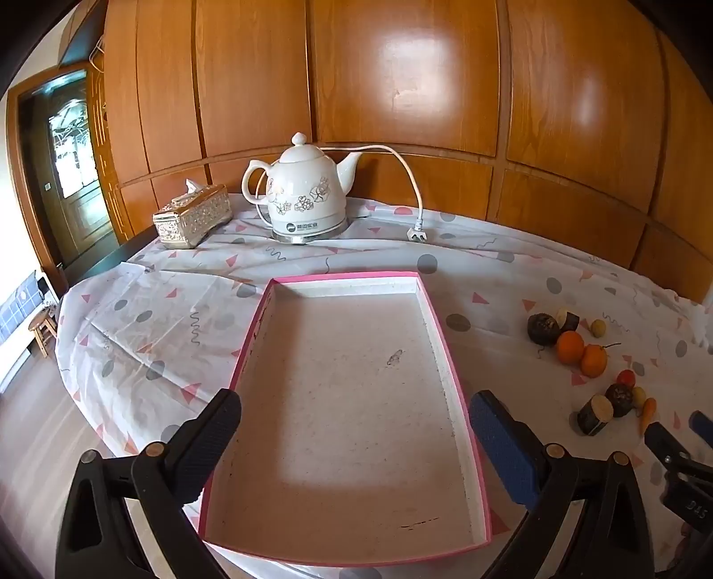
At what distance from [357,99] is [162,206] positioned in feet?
2.719

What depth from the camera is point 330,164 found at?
42.7 centimetres

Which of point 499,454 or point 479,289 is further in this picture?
point 479,289

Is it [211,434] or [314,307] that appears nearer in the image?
[211,434]

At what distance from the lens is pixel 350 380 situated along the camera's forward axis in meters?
0.242

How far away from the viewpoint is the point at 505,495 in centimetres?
14.9

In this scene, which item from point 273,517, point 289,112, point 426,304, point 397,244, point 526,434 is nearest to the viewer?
point 526,434

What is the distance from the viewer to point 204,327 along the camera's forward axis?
30.8 centimetres

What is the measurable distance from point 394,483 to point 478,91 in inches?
22.33

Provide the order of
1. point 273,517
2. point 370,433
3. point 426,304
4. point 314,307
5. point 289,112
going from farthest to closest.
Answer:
1. point 289,112
2. point 314,307
3. point 426,304
4. point 370,433
5. point 273,517

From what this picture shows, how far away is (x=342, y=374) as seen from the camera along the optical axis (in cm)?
24.7

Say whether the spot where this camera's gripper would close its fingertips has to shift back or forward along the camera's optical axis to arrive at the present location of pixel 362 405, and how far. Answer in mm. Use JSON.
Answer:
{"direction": "forward", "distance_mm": 90}

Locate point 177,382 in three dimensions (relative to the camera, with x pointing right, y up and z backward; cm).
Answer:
(-18.7, -7.7, -23.8)

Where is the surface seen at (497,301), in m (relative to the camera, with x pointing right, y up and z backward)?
(0.192, 0.011, -0.331)

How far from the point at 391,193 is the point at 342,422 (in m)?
0.463

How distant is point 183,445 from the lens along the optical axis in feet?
0.214

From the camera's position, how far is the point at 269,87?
442 millimetres

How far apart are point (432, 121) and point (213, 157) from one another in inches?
22.97

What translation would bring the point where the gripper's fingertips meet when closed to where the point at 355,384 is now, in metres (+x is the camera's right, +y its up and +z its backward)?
(0.001, -0.032, -0.108)

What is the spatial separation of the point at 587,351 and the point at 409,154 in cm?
44.8

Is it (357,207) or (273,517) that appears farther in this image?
(357,207)

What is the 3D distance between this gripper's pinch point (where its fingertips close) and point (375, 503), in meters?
0.104

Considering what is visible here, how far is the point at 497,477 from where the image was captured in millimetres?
162

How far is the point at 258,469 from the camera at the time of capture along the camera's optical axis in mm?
175

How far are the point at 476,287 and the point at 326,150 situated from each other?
0.410 m

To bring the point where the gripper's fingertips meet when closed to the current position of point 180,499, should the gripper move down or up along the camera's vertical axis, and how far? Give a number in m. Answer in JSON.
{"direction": "down", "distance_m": 0.020}

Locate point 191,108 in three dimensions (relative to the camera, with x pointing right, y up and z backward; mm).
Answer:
(-462, 570, -515)
